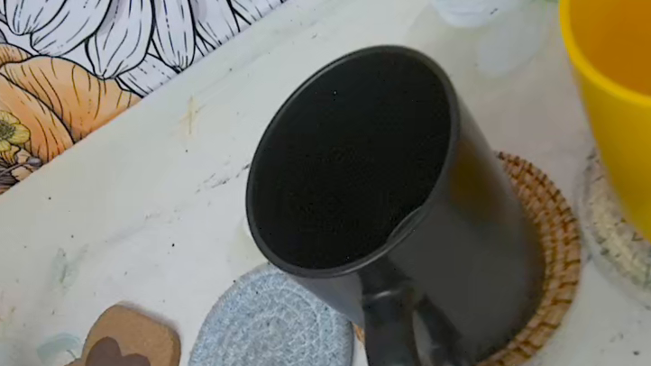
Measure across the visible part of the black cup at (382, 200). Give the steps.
True span: about 12.0 cm
Endpoints: (298, 89), (494, 349)
Apparent span = sqrt((494 - 298)^2 + (349 - 89)^2) = 326 px
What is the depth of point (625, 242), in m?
0.23
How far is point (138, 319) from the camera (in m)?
0.39
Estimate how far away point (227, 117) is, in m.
0.43
